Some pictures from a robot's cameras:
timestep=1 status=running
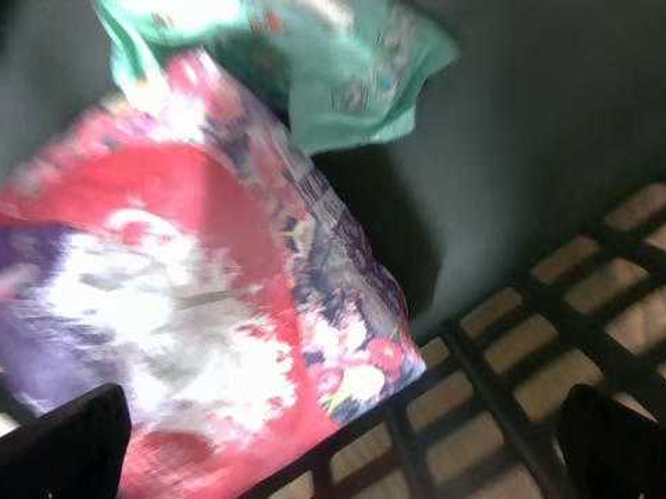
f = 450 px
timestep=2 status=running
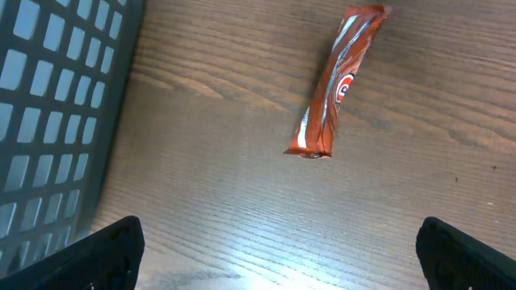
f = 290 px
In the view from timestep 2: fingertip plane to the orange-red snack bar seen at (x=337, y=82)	8.3 inches.
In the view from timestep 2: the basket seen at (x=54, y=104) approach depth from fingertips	5.9 inches.
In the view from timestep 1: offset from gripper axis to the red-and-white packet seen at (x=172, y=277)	2.0 inches left, then 0.2 inches up.
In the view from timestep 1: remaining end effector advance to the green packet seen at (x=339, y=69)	3.4 inches.
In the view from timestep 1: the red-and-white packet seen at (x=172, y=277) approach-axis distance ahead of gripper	1.8 inches.
